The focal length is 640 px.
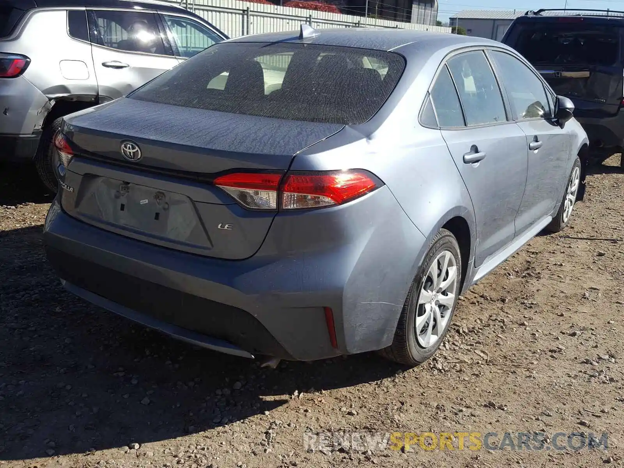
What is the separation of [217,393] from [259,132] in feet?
4.08

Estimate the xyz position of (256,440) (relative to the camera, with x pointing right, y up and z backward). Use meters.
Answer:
(-0.23, -0.87, -2.72)

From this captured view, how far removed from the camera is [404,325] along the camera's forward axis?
118 inches

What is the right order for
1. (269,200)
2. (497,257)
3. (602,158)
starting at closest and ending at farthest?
(269,200)
(497,257)
(602,158)

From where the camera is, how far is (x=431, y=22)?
46.6 m

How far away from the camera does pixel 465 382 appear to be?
10.7 ft

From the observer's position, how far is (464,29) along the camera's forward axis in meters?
52.9

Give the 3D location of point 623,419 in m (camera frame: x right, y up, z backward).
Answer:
(1.44, -0.86, -2.98)

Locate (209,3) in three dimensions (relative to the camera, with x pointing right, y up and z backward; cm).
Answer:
(-337, 758, -2120)

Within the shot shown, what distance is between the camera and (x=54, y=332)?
3.50 m

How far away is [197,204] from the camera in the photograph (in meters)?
2.57

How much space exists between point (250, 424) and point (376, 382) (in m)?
0.71

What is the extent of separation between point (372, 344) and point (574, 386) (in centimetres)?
118

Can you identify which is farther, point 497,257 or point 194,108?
point 497,257

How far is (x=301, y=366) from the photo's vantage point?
10.9ft

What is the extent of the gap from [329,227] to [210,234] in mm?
482

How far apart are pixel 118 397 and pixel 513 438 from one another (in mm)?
1782

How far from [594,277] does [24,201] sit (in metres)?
4.82

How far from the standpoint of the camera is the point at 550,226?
5672 mm

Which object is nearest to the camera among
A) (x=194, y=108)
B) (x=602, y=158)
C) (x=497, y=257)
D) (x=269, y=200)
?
(x=269, y=200)

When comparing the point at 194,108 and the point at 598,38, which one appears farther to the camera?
the point at 598,38

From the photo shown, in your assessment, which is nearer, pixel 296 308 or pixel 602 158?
pixel 296 308

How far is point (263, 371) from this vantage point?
3.24 meters
